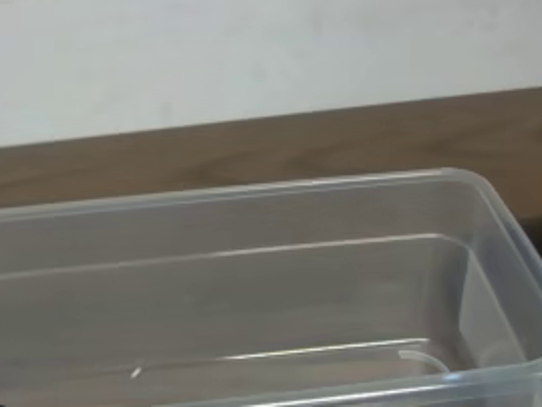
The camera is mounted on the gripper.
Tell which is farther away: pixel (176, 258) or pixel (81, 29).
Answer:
pixel (81, 29)
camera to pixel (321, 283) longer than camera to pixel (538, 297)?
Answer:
yes
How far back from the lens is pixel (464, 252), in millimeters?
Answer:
Depth: 292 mm.
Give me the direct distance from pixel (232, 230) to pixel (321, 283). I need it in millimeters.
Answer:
About 53 mm apart.
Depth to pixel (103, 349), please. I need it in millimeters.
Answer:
It's about 344 mm away.
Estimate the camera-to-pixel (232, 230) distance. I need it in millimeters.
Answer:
Approximately 309 mm.
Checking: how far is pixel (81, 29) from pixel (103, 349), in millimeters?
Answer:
They're about 323 mm apart.
